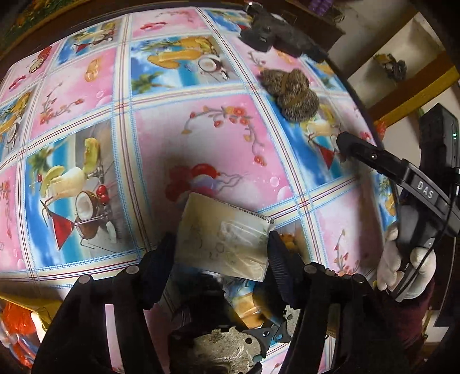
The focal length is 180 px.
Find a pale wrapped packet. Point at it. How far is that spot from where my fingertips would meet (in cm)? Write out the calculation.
Where the fingertips would meet: at (221, 235), depth ≈ 13.1 cm
Pale wrapped packet: at (227, 236), depth ≈ 11.4 cm
Forward = object depth − fingertip depth = 11.4 − 13.1 = -1.7 cm
Right of the fingertips ≈ 0.4 cm
Down from the fingertips ≈ -0.4 cm
Distance = √(forward² + right² + down²) = √((-1.7)² + 0.4² + (-0.4)²) = 1.8 cm
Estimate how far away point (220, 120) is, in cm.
16.4
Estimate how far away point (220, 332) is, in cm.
7.3
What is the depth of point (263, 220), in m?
0.12
